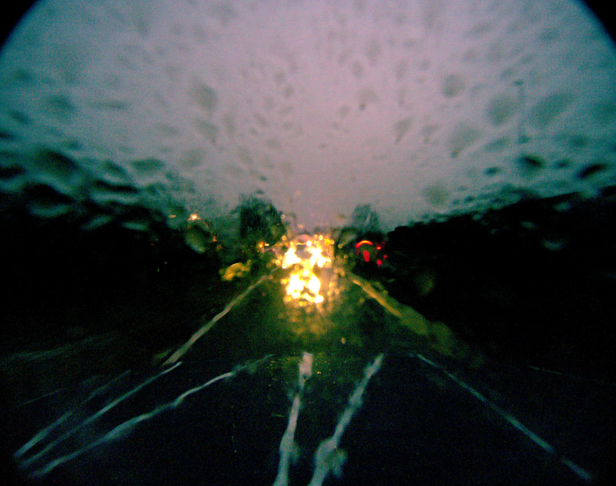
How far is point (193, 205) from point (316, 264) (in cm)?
948

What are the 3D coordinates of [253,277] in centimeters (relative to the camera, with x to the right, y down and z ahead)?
(-288, 164, 1116)

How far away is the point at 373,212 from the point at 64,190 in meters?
12.5

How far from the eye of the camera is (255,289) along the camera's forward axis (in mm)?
8010

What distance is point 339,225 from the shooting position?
27.0m

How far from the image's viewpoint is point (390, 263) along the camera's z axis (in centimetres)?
2873

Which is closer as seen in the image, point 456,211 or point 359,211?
point 359,211

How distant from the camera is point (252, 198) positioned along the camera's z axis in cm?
2378

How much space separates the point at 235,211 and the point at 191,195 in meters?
6.55

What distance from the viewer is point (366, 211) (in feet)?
36.2

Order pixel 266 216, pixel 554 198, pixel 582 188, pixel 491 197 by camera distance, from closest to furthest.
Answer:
pixel 582 188, pixel 554 198, pixel 266 216, pixel 491 197

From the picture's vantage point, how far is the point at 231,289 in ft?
27.8

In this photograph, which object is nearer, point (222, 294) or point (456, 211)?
point (222, 294)

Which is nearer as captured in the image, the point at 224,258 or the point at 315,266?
the point at 224,258

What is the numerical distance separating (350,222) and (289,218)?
2547 cm

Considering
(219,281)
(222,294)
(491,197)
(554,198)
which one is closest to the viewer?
(219,281)

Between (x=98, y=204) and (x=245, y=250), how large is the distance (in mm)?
7765

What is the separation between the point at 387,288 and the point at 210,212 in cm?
1614

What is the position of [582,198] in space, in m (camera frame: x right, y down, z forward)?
(10.94, -1.89, 8.65)

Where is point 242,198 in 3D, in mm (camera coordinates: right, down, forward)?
(-7382, -5169, 23768)

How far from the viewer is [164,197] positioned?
13513mm

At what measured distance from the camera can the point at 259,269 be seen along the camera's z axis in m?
13.3

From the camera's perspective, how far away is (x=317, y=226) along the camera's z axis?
59449 mm
